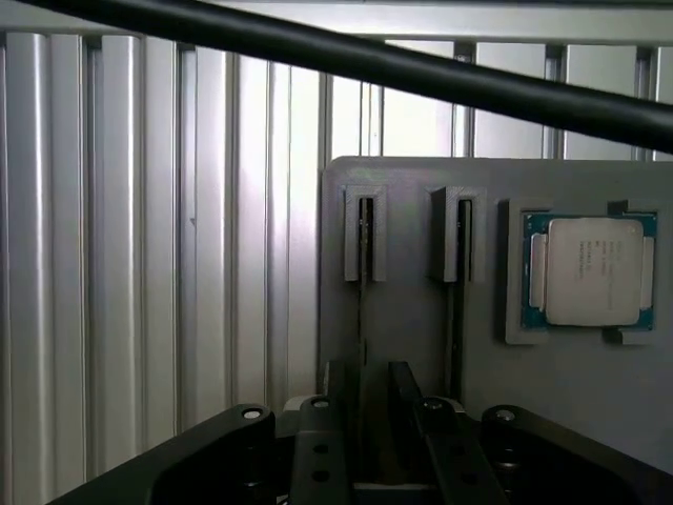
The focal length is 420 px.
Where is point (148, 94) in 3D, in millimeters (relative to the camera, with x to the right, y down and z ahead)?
(-81, -71, 179)

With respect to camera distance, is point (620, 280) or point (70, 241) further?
point (70, 241)

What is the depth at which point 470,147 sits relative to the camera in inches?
7.05

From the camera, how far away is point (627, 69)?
178 millimetres

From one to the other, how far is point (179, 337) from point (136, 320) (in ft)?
0.066

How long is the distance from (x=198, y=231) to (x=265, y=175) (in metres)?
0.039

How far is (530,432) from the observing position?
0.308ft

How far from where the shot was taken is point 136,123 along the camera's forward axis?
0.179 m

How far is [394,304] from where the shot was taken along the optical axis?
0.174m

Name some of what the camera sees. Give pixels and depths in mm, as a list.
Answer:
- grey holder (411, 316): 174 mm
- processor (595, 273): 160 mm

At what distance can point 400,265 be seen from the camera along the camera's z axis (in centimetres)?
17.3

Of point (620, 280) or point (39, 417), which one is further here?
point (39, 417)

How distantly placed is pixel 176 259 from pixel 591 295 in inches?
6.77

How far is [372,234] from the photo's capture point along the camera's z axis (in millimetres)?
150

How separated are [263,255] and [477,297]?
0.307ft

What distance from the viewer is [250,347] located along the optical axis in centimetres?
18.3

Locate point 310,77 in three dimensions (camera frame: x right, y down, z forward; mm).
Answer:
(-11, -78, 179)
